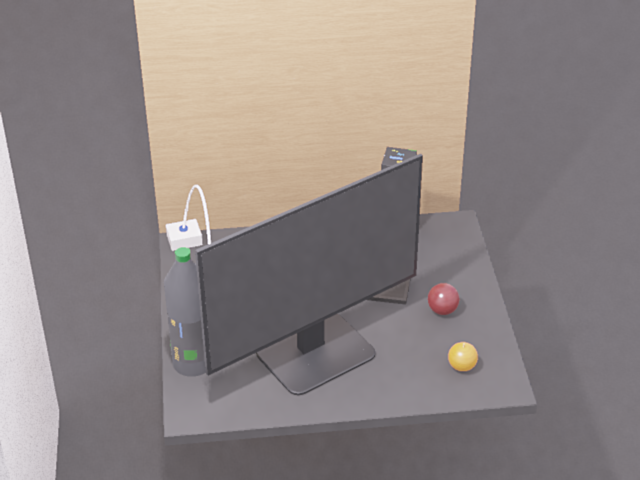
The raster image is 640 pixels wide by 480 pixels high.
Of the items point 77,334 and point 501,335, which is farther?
point 77,334

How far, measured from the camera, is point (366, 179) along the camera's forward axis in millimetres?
2587

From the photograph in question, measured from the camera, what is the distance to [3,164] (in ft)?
9.40

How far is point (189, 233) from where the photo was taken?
3.07m

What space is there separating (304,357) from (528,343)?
1097mm

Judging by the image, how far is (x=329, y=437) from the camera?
342.1 centimetres

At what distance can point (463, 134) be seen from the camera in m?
3.29

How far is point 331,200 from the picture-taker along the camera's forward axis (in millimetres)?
2559

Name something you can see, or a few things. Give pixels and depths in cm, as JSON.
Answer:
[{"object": "monitor", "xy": [309, 278], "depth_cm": 264.9}]

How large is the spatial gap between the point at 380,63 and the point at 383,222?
23.06 inches

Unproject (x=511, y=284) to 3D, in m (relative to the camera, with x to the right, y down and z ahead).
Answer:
(0.572, 0.133, 3.879)

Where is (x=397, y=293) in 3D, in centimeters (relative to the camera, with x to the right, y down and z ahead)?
(17.6, 12.2, 295.1)

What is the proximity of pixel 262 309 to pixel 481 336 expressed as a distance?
52.8cm

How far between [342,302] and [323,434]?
0.78 m

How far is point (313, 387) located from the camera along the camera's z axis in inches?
107.11

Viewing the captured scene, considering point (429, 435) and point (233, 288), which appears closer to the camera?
point (233, 288)

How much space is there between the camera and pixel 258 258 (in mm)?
2526

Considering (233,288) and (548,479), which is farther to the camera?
(548,479)
